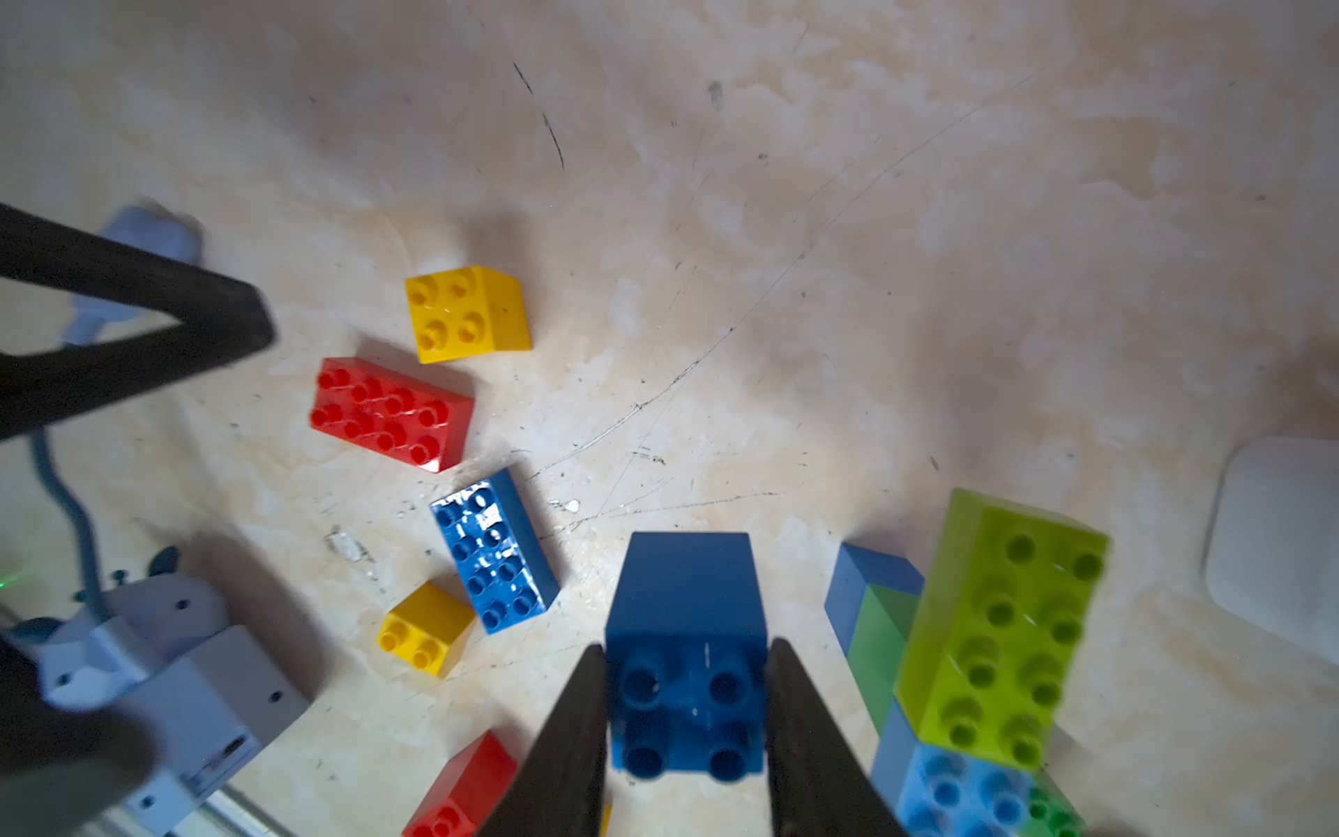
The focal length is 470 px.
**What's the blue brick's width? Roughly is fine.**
3 cm

